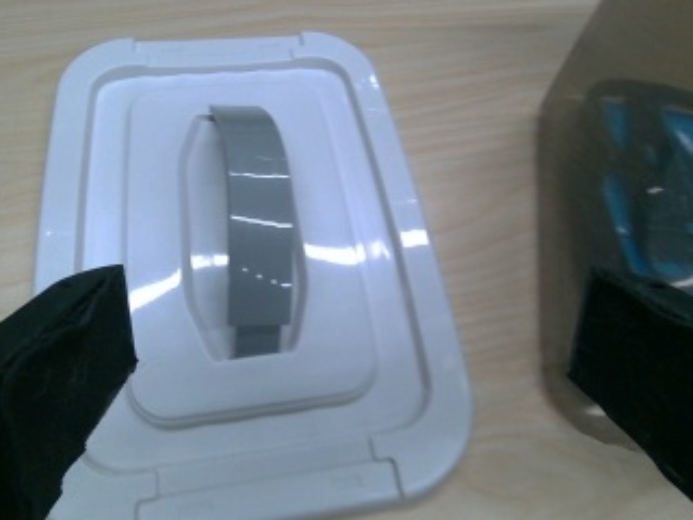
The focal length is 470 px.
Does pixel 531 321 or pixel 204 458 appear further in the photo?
pixel 531 321

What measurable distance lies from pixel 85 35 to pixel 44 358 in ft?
0.864

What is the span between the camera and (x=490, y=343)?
212mm

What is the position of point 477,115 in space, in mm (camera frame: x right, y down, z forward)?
(73, -81, 271)

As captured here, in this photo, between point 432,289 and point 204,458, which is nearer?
point 204,458

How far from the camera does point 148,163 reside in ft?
0.730

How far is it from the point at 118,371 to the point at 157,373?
0.328ft

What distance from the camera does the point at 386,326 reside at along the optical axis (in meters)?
0.201

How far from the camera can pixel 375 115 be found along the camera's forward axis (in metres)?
0.251

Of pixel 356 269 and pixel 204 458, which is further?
pixel 356 269

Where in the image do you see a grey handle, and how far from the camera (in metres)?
(252, 230), 0.169 metres

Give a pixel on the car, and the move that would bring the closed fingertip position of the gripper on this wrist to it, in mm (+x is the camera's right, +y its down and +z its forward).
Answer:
(676, 206), offset (122, -27, 71)

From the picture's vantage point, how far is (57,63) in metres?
0.245

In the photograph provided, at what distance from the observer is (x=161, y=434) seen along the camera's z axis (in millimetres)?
168

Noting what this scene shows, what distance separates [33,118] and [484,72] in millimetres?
252

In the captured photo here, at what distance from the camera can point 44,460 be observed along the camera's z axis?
0.203ft

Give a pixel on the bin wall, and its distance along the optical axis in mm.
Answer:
(577, 196), 243 mm

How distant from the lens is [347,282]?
0.206 m

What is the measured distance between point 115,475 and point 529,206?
8.71 inches

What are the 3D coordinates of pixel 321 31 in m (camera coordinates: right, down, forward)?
(-0.015, -0.138, 0.284)
